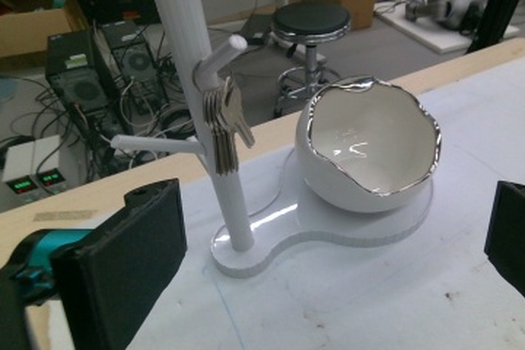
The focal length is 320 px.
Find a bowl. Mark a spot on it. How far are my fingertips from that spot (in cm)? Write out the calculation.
Where the fingertips would meet: pixel (330, 196), depth ≈ 11.4 cm
Bowl: pixel (368, 131), depth ≈ 34.7 cm
Ahead = object depth − fingertip depth = 34.7 − 11.4 = 23.3 cm
Right of the fingertips ≈ 6.1 cm
Down from the fingertips ≈ -5.5 cm
Total distance = √(ahead² + right² + down²) = √(23.3² + 6.1² + (-5.5)²) = 24.7 cm
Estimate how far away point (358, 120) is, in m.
0.340
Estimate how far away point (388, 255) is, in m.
0.301
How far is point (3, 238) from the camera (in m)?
0.339
